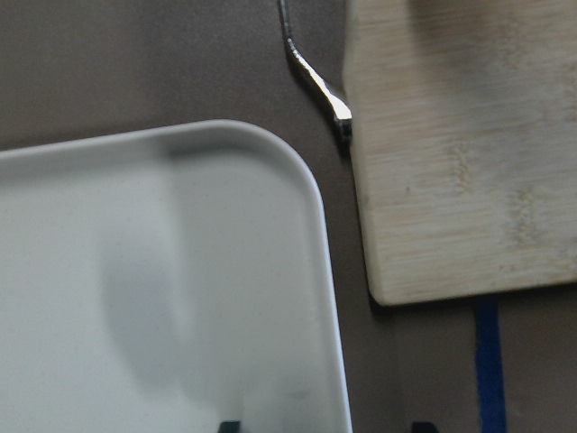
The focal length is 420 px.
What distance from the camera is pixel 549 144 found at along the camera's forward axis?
5.37 inches

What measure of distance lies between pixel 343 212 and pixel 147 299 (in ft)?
0.27

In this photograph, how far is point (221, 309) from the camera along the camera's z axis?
157mm

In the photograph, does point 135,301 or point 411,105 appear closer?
point 411,105

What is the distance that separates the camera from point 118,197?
15.5 centimetres

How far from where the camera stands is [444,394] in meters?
0.16

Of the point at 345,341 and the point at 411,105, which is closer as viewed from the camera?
the point at 411,105

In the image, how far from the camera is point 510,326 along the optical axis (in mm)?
156

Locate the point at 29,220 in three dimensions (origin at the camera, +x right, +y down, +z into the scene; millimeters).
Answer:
(-98, 2, 157)

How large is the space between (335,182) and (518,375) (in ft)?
0.33

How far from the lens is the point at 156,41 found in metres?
0.15

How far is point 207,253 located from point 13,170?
0.08 m

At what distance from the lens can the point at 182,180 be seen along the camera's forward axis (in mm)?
154

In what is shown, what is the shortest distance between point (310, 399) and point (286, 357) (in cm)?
1.9

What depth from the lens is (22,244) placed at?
0.16 meters

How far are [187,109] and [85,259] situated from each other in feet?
0.22

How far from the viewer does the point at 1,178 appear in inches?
6.13

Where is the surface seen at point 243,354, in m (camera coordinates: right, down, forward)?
(-0.017, 0.053, 0.158)

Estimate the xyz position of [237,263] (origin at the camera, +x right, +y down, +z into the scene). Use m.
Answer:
(-0.020, 0.018, 0.156)

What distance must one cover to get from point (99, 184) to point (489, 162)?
138mm
